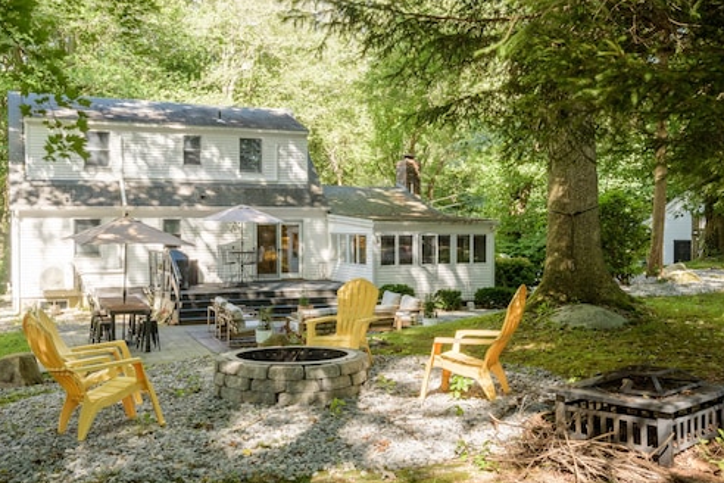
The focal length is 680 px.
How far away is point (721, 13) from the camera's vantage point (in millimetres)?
5459

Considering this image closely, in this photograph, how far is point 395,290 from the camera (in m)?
17.6

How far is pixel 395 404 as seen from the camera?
6407mm

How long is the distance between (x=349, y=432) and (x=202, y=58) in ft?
86.8

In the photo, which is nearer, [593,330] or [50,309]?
[593,330]

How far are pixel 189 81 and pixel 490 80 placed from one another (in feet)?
65.8

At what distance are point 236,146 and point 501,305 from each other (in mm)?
9260

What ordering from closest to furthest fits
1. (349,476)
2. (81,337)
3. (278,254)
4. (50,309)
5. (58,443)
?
(349,476) < (58,443) < (81,337) < (50,309) < (278,254)

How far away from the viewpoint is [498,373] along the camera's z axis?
651 centimetres

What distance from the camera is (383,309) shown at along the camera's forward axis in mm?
13664

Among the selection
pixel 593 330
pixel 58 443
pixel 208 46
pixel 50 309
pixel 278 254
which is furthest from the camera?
pixel 208 46

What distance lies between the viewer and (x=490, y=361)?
635cm

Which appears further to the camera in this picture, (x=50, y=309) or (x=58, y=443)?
(x=50, y=309)

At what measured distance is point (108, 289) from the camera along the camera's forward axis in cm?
1776

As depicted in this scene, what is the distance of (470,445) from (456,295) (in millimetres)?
13200

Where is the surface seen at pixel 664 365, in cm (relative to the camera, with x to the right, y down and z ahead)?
(327, 134, 742)

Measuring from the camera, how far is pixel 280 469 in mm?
4718

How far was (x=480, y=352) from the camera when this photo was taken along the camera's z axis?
9.22 metres

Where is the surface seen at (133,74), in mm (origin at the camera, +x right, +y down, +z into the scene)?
(-8765, -6402, 25858)

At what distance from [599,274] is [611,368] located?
3.76m

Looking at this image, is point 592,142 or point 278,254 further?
point 278,254

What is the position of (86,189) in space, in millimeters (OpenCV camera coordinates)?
(-7605, -1444, 18711)

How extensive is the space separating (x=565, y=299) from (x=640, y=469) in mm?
6619
